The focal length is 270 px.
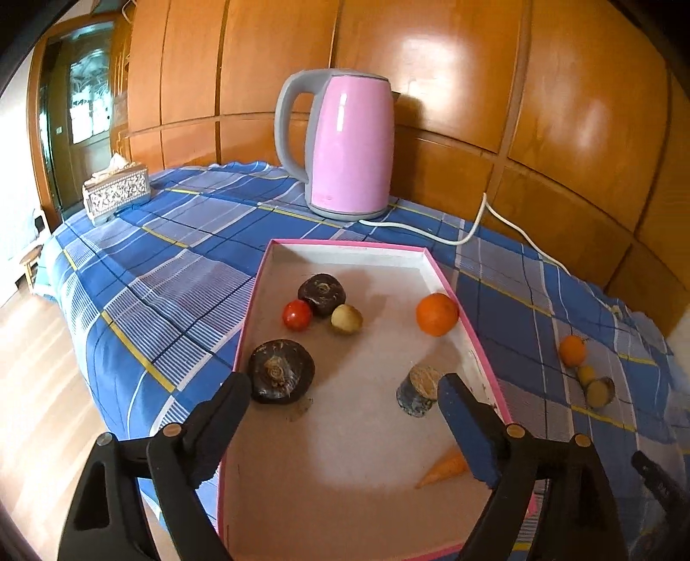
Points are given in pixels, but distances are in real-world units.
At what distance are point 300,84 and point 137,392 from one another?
0.419 metres

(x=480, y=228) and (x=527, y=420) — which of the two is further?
(x=480, y=228)

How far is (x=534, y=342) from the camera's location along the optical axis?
26.0cm

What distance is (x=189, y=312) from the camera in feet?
0.765

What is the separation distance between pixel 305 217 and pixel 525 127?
1.509 ft

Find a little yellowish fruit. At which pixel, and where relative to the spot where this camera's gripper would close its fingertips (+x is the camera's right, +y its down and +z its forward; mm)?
(346, 319), offset (3, -19, 88)

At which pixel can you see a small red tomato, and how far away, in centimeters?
[297,314], 21.9 centimeters

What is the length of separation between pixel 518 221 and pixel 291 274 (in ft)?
1.561

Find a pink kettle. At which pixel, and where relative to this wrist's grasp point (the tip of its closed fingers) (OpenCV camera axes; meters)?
(350, 143), offset (0.012, -0.262, 0.206)

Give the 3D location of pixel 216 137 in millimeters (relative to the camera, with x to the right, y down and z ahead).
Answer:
(-393, -506, 643)

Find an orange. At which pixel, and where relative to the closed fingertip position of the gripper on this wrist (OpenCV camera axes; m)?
(436, 314), offset (0.083, -0.022, 0.093)

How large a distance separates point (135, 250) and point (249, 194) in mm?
256

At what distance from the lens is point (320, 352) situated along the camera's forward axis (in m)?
0.216

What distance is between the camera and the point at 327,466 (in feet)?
0.481

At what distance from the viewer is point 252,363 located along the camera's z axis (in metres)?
0.176

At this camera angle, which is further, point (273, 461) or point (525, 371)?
point (525, 371)

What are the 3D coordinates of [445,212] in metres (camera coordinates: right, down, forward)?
(0.221, -0.190, 0.519)

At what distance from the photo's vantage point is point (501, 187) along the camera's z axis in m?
0.434

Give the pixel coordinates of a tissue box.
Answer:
(117, 192)

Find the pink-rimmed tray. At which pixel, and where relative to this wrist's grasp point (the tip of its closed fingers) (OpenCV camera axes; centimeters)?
(482, 354), offset (11.5, 0.9, 6.3)

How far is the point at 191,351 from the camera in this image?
200 mm

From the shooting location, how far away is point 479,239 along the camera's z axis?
43.9 centimetres

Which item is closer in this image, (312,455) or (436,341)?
(312,455)
